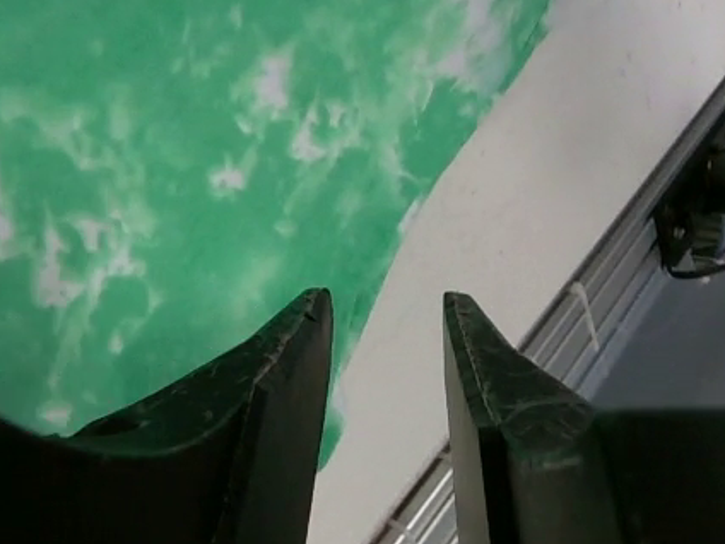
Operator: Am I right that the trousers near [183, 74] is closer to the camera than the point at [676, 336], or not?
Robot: yes
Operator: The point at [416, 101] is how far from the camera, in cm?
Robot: 29.4 centimeters
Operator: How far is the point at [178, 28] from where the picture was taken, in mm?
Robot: 215 millimeters
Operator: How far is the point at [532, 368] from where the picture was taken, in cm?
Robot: 9.8 centimeters
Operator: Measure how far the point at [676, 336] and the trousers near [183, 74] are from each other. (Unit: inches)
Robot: 22.5 inches
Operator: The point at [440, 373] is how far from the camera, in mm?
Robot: 395 millimeters
